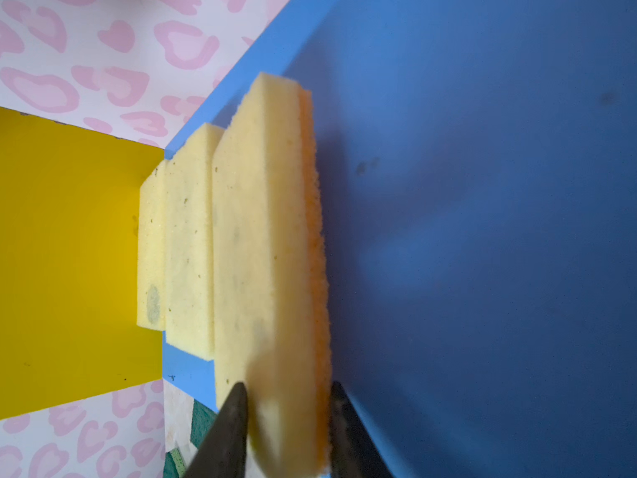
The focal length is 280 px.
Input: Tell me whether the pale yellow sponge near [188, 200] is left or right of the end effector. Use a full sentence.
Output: The pale yellow sponge near [188, 200] lies to the gripper's left.
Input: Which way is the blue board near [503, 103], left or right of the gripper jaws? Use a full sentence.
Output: The blue board near [503, 103] lies to the gripper's right.
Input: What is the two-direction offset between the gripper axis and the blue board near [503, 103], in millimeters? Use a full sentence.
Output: The sideways and vertical offset from the gripper's axis to the blue board near [503, 103] is 56 millimeters right and 84 millimeters up.
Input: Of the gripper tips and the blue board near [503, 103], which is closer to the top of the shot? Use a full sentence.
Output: The blue board near [503, 103] is nearer the top of the shot than the gripper tips.
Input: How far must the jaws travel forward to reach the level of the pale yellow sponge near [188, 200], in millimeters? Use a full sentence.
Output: The fingertips would come level with the pale yellow sponge near [188, 200] after a forward move of 92 millimeters.
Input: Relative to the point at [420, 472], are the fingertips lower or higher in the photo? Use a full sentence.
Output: The fingertips are higher in the photo.
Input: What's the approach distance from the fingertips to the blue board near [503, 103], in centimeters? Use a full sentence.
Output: Counting only the direction the gripper points, the blue board near [503, 103] is ahead of the jaw tips by 1.5 centimeters.
